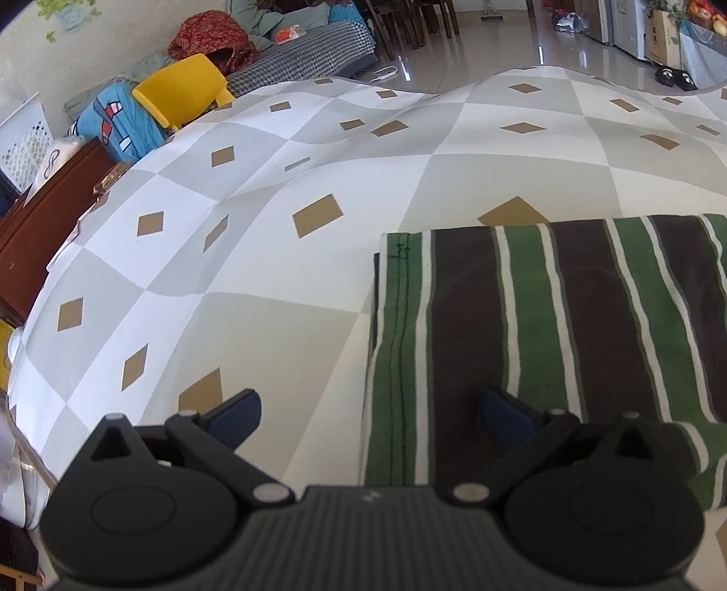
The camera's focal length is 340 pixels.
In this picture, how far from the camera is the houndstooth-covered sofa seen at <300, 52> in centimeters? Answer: 111.2 cm
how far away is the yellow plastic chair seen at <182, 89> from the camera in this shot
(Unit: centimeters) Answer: 62.5 cm
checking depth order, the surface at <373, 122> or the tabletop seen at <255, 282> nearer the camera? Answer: The tabletop seen at <255, 282>
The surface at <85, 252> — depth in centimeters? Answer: 37.9 cm
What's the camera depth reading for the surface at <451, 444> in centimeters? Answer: 13.7 cm
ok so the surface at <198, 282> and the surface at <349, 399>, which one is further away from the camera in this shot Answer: The surface at <198, 282>
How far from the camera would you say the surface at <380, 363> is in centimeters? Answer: 17.2 cm
